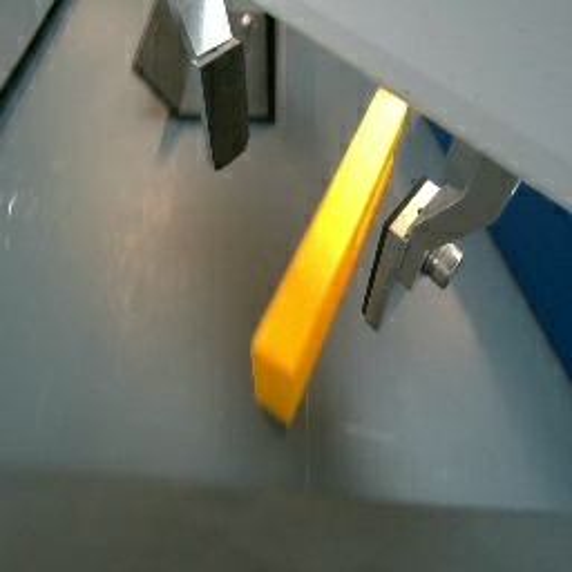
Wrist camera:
The distance from the camera to pixel [166, 137] is 27.3 centimeters.
Taking depth into account, pixel [416, 331] and pixel [166, 137] are 21.3 centimeters apart.
When pixel [296, 244] and pixel [68, 445] are compared by camera distance, the farther is pixel [296, 244].
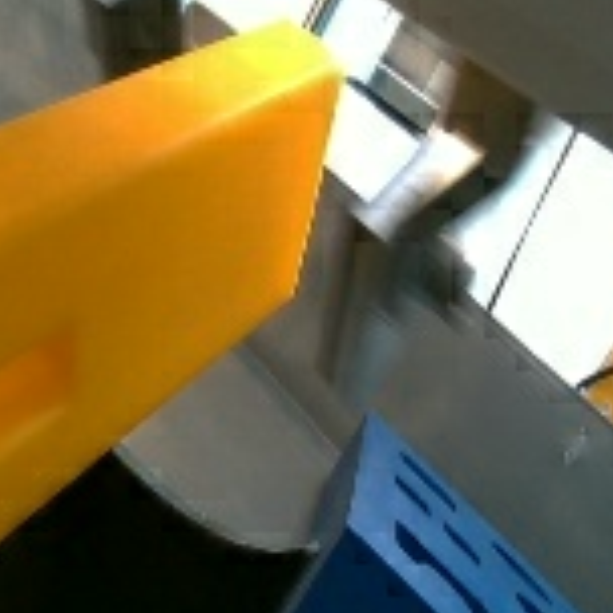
The distance from the camera to pixel [582, 445] is 51.2 centimeters.
Taking depth into account, pixel [344, 550] and pixel [58, 199] are 17.8 centimeters apart.
When pixel [58, 199] and pixel [344, 550] are compared by camera distance, the farther is pixel [344, 550].
